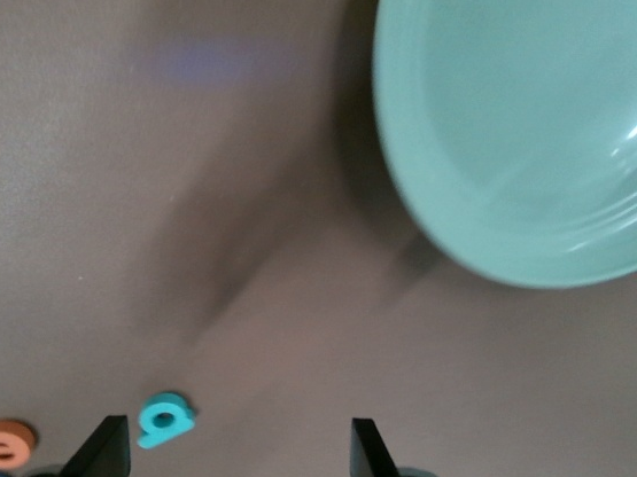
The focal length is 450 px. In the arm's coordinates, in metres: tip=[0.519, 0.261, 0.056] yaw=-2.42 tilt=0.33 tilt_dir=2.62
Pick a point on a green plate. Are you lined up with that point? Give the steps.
Green plate: pixel (521, 134)
Where the gripper would land: (235, 339)
Offset right in the picture ≈ 0.126 m
Offset up in the picture ≈ 0.097 m
Picture right, in the arm's axes = (cos(yaw), sin(yaw)) = (cos(-2.42), sin(-2.42)) = (-0.751, -0.661)
Picture up, in the arm's axes = (-sin(yaw), cos(yaw)) = (0.661, -0.751)
Move = offset right × picture right + offset up × picture up = 0.126 × (-0.751, -0.661) + 0.097 × (0.661, -0.751) = (-0.031, -0.156) m
Goal = tip + move = (0.519, 0.261) + (-0.031, -0.156) = (0.488, 0.105) m
Length of the move = √((-0.031)² + (-0.156)²) = 0.159 m
Lined up (within 0.02 m)? 0.159 ≥ 0.02, so no
